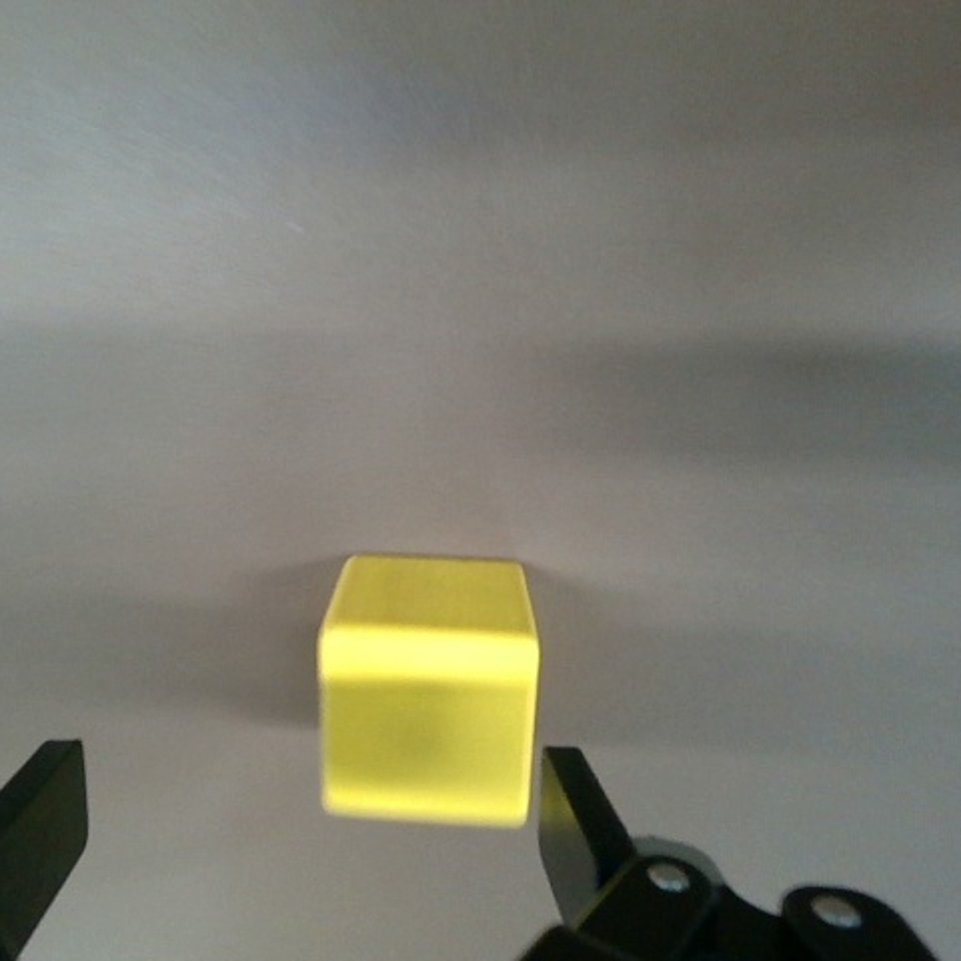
[INFO] the yellow block width across: 2 in
[INFO] depth at the yellow block: 7 in
